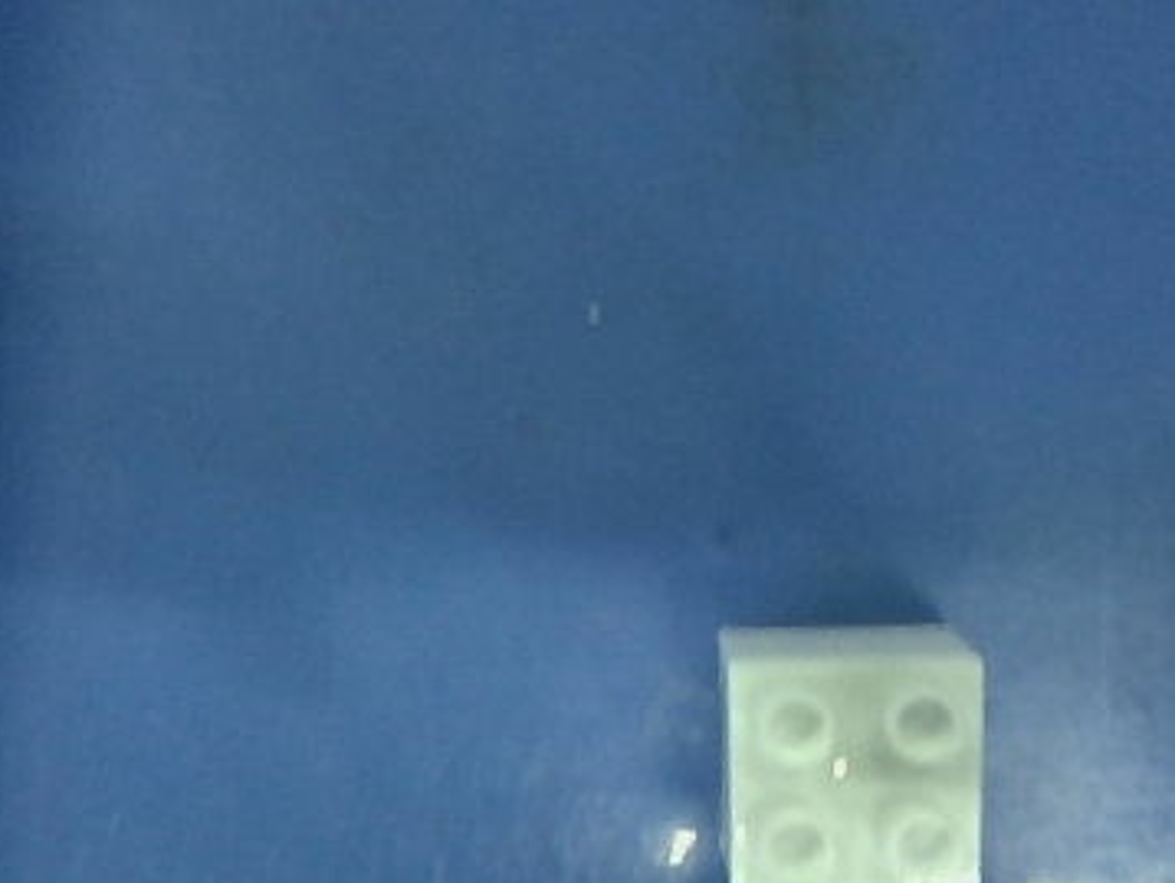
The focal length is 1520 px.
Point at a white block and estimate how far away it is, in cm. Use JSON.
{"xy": [851, 720], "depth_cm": 19.8}
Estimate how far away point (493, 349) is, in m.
0.21
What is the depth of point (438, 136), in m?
0.21
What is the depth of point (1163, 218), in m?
0.21
